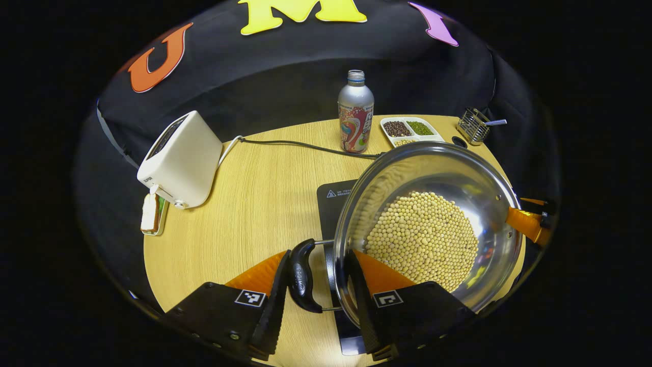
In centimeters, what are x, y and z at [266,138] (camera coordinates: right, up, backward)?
(-4.8, 4.3, -12.2)

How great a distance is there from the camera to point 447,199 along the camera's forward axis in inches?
2.51

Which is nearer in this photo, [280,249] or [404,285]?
[404,285]

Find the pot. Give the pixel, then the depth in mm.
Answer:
(427, 230), 59 mm

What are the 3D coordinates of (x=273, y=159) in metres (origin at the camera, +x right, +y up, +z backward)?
(-0.036, 0.020, -0.107)

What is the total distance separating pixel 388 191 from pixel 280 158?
7.5 cm

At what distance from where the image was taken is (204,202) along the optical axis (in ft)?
0.30

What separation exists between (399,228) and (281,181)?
0.07 metres

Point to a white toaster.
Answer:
[178,160]

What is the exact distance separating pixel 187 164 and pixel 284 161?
66 millimetres

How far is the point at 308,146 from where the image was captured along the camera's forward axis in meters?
0.11

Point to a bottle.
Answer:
(355, 111)

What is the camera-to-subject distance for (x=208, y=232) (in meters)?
0.08

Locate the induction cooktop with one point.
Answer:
[333, 196]

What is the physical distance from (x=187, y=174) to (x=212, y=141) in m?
0.04

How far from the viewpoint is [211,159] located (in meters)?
0.10

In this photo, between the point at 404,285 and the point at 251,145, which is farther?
the point at 251,145

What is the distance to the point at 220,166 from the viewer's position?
11.0 cm

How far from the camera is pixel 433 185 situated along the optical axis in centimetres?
6.5

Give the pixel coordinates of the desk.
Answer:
(255,204)

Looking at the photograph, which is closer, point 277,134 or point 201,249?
point 201,249

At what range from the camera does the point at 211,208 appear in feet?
0.30
